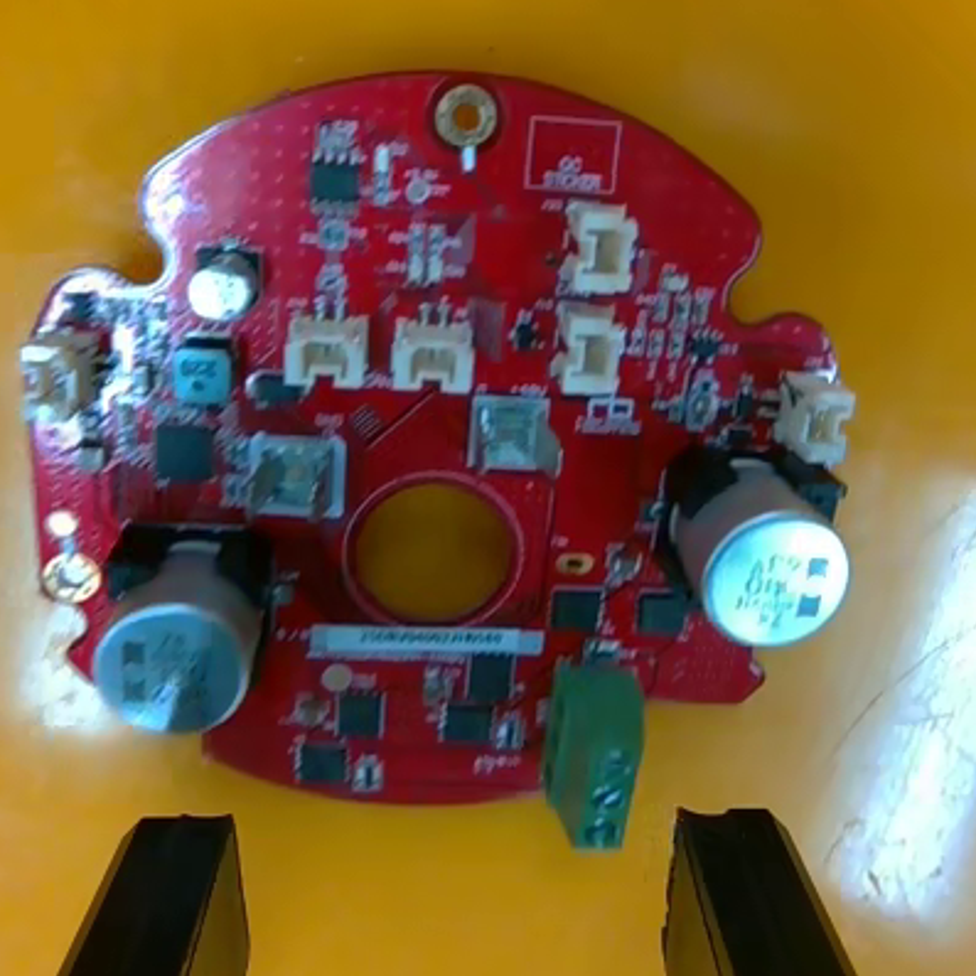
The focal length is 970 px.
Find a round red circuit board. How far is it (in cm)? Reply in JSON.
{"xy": [424, 460], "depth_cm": 11.0}
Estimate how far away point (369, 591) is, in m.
0.117
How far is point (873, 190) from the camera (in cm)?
11.8
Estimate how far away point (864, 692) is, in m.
0.129
